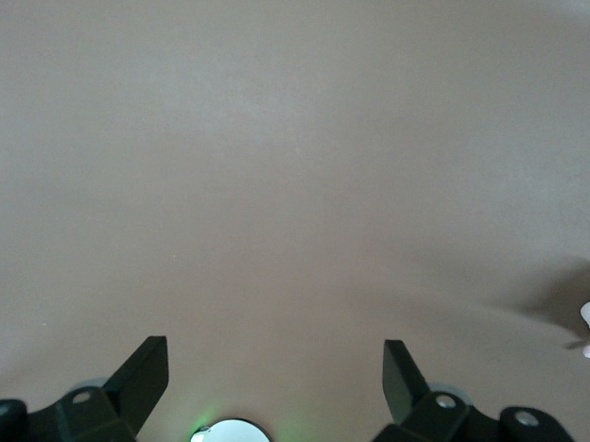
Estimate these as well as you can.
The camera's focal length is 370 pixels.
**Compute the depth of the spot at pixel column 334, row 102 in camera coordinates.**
23.3 inches.

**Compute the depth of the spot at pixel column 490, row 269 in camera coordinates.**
23.5 inches.

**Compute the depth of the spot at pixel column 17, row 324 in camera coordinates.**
28.8 inches.

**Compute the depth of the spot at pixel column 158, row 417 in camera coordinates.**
28.1 inches.

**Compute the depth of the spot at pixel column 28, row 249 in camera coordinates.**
27.7 inches.

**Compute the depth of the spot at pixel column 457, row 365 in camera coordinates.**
24.6 inches.

